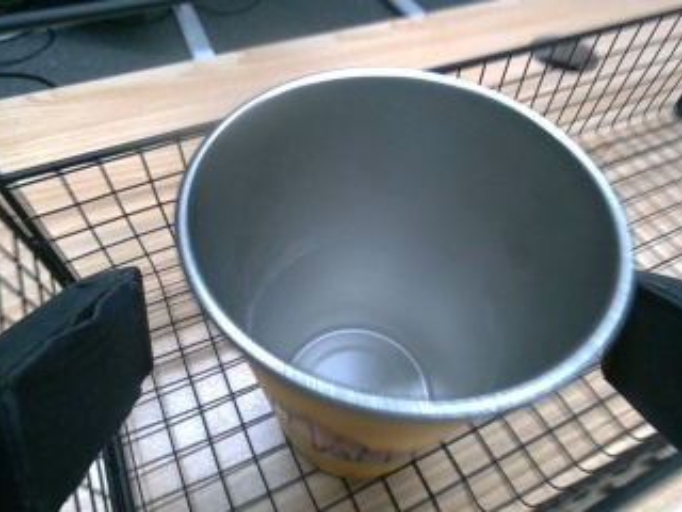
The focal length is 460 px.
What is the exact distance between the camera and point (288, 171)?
0.121 metres

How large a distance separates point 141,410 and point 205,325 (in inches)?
1.60

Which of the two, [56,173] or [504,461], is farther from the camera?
[504,461]

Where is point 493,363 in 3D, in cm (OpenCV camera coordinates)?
(3.9, 2.8, 12.0)

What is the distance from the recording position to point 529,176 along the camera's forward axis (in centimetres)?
11.0

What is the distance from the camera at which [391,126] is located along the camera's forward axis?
12.2cm

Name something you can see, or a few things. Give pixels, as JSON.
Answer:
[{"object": "yellow printed wall", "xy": [350, 436]}]

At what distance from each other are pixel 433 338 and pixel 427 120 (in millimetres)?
73

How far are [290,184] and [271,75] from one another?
20.8cm

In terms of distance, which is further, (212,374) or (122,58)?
(122,58)

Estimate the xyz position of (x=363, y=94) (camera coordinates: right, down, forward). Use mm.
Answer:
(6, -40, 115)

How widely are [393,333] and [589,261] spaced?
0.283ft

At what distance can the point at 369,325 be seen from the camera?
0.561 feet

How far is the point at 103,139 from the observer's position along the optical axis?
259mm

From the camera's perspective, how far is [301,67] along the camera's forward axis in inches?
12.22

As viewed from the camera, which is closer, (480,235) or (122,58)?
(480,235)

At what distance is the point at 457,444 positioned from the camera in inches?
6.79

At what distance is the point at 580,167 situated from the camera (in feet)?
0.322
